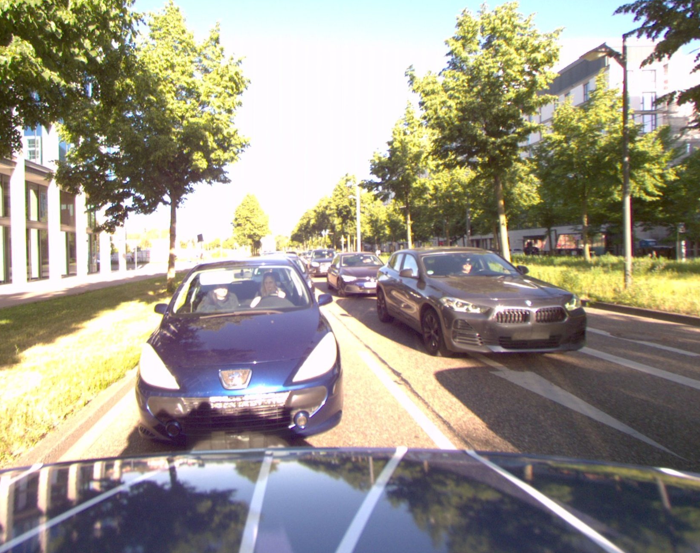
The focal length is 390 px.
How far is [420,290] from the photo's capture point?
6.39m

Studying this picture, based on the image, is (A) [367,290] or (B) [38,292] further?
(B) [38,292]

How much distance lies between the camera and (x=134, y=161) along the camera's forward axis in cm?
1100

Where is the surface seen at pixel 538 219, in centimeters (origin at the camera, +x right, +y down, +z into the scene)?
(2038, -652, 4850)

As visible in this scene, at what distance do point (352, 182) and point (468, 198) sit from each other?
39.7 ft

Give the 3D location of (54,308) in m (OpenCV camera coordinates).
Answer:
(-8.95, 1.03, 10.31)

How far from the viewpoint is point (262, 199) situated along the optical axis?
63058mm

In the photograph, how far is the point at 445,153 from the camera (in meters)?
16.3

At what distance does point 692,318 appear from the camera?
28.0 ft

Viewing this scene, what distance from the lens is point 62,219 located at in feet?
85.6

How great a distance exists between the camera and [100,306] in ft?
36.3

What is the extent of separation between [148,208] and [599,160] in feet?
85.8

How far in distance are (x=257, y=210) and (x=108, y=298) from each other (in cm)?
4027

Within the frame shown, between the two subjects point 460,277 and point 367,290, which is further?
point 367,290

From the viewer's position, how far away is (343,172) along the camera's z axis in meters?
44.5

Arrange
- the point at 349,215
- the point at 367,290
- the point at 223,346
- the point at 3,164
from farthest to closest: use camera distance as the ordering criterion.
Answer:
the point at 349,215
the point at 367,290
the point at 3,164
the point at 223,346

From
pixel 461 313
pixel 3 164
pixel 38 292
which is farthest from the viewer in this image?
pixel 38 292

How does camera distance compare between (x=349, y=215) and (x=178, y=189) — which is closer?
(x=178, y=189)

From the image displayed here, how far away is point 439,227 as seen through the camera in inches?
3040

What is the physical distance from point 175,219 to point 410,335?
1002 cm

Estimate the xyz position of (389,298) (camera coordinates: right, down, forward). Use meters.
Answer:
(0.65, 0.40, 7.61)

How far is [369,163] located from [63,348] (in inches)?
846

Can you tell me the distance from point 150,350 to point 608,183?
28464 mm
